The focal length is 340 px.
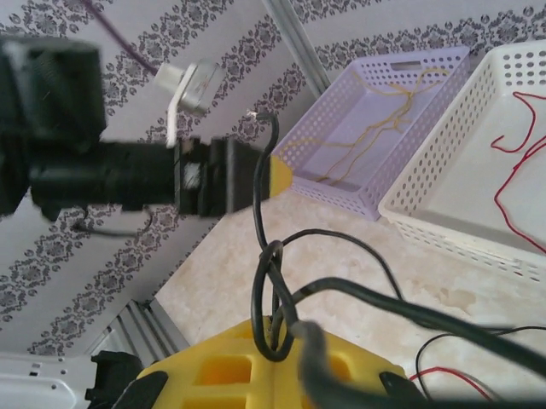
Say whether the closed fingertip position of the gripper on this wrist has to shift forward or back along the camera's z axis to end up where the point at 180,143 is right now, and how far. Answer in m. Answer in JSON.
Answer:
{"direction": "forward", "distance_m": 0.167}

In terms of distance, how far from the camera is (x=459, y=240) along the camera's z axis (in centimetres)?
35.1

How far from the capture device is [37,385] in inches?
14.59

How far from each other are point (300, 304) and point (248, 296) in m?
0.11

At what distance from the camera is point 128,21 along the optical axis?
0.62 metres

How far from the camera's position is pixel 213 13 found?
2.341 feet

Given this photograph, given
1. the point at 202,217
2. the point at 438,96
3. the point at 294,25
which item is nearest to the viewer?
the point at 202,217

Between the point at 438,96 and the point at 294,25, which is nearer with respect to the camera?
the point at 438,96

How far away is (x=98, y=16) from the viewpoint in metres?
0.59

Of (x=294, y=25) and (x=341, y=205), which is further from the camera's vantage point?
(x=294, y=25)

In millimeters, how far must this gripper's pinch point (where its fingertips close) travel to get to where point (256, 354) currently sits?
23

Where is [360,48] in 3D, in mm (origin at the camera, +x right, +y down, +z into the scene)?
(197, -360, 753)

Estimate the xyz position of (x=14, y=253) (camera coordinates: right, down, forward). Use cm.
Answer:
(-47.3, 8.3, 60.8)

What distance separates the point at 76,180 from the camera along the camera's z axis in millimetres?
251

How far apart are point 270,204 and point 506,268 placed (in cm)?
43.8

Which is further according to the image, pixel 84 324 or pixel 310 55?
pixel 310 55

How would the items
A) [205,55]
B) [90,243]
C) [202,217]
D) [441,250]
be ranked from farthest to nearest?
[205,55], [90,243], [441,250], [202,217]

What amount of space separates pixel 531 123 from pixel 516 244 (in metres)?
0.21

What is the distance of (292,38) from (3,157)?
74.9 cm

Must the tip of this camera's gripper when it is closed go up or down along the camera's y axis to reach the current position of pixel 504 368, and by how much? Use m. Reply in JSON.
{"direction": "down", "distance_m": 0.123}

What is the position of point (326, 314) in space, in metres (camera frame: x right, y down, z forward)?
(0.075, 0.150, 0.472)

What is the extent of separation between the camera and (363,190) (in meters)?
0.47

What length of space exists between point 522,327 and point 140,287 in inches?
27.90

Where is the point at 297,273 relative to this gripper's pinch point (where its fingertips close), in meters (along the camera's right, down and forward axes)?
(0.039, 0.072, 0.454)

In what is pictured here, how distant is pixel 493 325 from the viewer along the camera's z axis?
0.35 m

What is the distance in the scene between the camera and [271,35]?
0.81m

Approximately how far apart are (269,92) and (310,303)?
1.832ft
